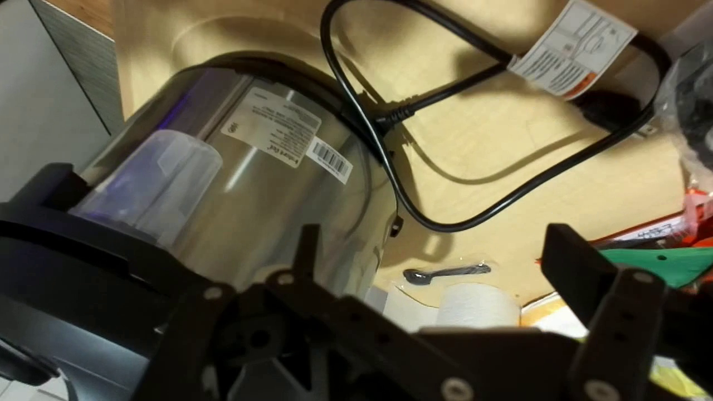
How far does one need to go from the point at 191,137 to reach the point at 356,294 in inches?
6.97

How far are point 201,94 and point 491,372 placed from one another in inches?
11.71

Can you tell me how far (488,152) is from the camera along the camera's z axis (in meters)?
0.37

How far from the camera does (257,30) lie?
35.0 centimetres

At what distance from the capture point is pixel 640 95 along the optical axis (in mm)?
276

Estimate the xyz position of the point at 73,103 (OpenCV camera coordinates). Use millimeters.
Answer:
(-1325, -454, 1898)

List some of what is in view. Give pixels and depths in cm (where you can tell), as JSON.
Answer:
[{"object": "paper-towel roll", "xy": [476, 306], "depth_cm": 53.4}, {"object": "paper tag", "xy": [574, 53], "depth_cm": 24.0}, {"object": "black plug", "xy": [610, 108], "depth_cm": 27.7}, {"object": "wrapped spoon", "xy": [445, 273], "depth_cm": 55.6}, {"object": "thin black cable", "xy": [445, 227]}]

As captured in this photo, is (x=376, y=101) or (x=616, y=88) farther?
(x=376, y=101)

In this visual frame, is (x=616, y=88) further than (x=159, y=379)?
Yes

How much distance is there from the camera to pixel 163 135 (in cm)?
26.2

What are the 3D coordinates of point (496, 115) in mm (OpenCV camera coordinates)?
(112, -71, 334)

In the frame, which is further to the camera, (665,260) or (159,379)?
(665,260)

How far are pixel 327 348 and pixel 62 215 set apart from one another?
203 millimetres

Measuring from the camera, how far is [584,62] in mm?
243

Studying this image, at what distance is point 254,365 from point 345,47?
246mm

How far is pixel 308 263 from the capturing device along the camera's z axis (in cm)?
12.8

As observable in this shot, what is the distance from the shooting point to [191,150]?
260 mm

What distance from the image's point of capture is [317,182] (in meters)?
0.30
